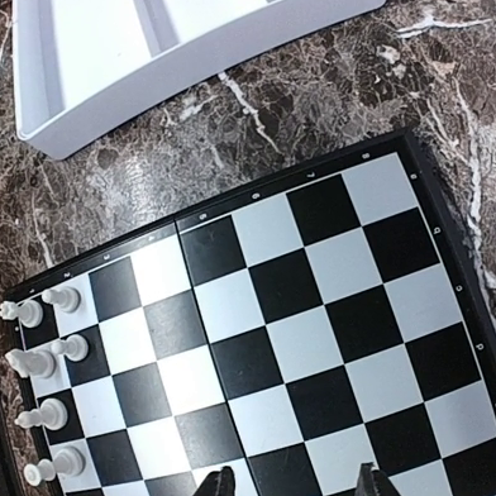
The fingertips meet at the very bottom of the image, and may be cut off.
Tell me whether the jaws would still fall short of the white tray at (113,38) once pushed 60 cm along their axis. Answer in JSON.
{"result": false}

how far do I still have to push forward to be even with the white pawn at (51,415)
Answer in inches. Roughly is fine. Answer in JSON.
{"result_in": 4}

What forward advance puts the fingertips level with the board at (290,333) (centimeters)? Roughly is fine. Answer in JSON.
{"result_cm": 12}

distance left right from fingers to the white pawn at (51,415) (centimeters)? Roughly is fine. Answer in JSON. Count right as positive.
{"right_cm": -15}

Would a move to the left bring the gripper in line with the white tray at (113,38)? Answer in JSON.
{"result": true}

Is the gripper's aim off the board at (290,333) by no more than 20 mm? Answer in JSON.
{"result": false}

